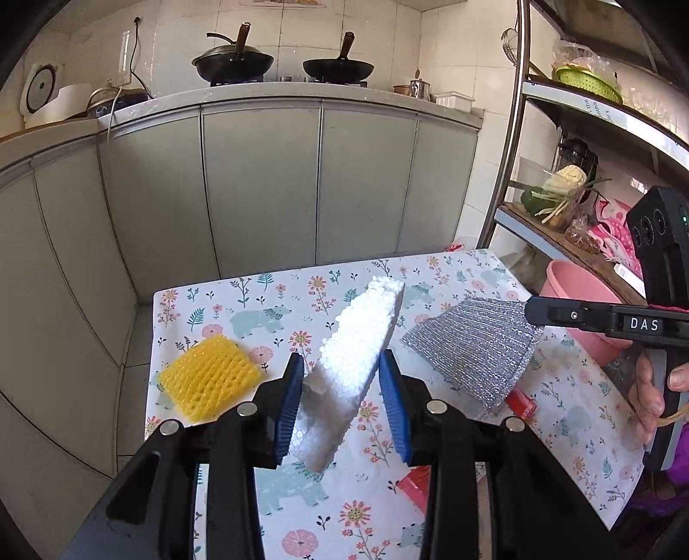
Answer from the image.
(1) Looking at this photo, what's the depth of the surface at column 405, row 365 (cm)? Just the number.
Solution: 23.8
(2) Please tell me the depth of the surface at column 341, row 70 as seen from the camera. In cm, please. Just the number.
Solution: 79.0
(3) How far is the surface at column 426, row 362 from where the picture was taken (cm)? Just the number.
Solution: 24.1
(4) What's the z-distance of the surface at column 433, row 235 from the camera (cm)? Just the number.
Solution: 127.2
(5) What's the distance to the surface at column 251, row 374 from the camera position (cm)? Just the number.
Solution: 20.1
